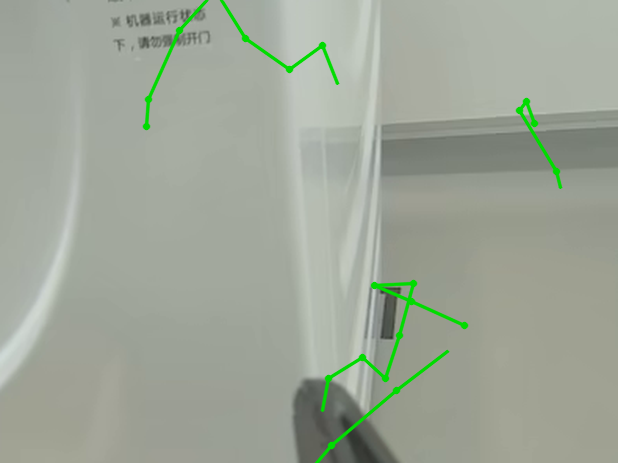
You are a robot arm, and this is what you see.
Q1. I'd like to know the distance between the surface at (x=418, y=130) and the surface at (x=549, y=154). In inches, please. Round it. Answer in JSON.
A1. {"value_in": 8}

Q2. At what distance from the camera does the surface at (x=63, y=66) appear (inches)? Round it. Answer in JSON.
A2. {"value_in": 10}

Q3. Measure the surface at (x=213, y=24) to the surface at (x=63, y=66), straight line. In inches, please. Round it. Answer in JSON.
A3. {"value_in": 2}

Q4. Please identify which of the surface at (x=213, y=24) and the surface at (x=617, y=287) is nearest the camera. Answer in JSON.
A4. {"value": "surface at (x=213, y=24)"}

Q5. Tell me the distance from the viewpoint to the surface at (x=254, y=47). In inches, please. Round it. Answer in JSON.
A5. {"value_in": 9}

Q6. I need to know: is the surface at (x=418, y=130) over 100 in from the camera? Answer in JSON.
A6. {"value": false}

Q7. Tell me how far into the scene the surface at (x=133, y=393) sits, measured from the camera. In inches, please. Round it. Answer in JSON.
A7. {"value_in": 12}

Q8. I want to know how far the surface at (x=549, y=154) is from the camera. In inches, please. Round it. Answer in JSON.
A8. {"value_in": 42}

